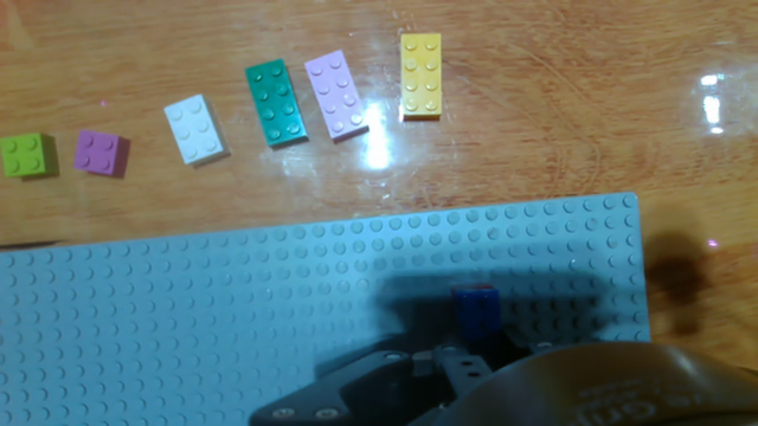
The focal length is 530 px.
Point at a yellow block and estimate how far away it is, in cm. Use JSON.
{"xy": [419, 45], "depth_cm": 21.6}
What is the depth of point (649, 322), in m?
0.224
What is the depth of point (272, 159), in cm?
22.5
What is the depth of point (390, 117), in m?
0.225
